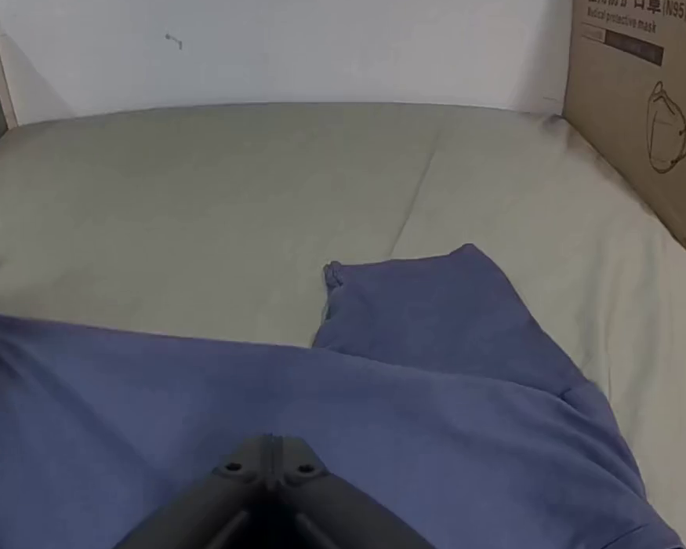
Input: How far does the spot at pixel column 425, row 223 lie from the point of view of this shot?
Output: 49.9 centimeters.
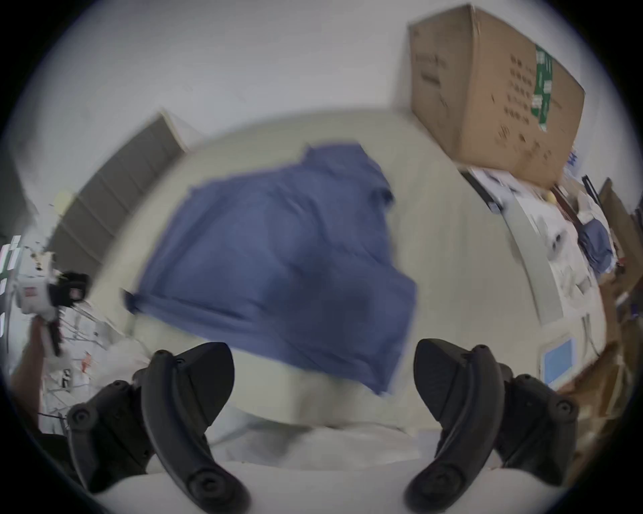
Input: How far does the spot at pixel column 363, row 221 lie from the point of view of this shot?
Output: 34.2 centimeters.
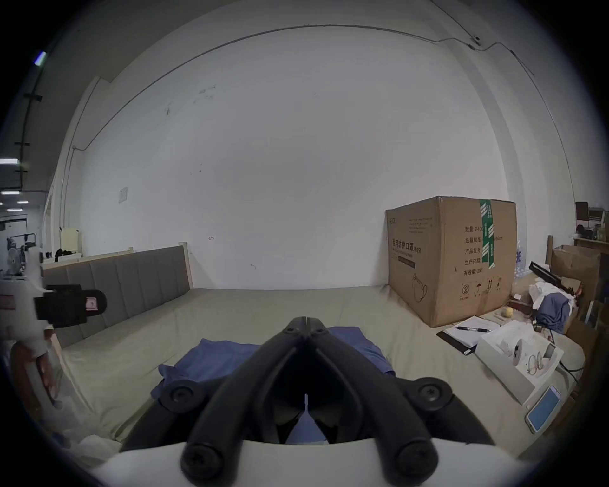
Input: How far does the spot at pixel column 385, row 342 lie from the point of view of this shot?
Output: 51.6 centimeters.
